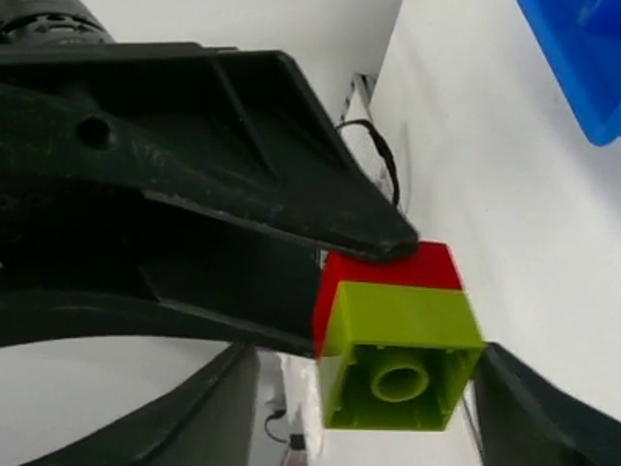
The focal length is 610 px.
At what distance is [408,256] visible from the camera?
0.15 meters

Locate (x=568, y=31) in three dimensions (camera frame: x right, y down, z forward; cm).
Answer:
(13.2, -10.3, 30.4)

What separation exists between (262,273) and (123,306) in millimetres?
41

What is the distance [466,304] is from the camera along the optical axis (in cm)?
14.3

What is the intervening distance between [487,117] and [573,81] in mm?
256

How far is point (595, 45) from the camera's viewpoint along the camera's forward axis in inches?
11.86

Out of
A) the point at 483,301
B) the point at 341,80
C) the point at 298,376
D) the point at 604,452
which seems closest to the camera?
the point at 604,452

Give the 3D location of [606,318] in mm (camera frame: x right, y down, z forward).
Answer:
(183, 53, 360)

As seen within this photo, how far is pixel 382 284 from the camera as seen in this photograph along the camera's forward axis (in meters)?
0.14

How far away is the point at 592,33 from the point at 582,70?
4.3 cm

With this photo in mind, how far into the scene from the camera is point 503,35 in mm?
520

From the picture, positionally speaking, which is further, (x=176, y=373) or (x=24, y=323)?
(x=176, y=373)

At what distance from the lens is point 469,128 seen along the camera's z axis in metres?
0.57

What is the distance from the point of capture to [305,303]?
18.5 cm

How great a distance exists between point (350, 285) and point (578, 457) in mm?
75

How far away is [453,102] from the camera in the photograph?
0.60 meters

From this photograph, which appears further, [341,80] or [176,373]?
[176,373]

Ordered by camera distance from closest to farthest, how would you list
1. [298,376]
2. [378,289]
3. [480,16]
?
[378,289], [480,16], [298,376]

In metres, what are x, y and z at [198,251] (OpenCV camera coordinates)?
(-0.035, 0.006, 0.201)

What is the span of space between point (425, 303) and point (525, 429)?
5.1 cm

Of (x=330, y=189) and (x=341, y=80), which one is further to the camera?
(x=341, y=80)

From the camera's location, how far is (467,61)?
58.1cm

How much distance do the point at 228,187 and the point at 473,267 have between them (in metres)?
0.41
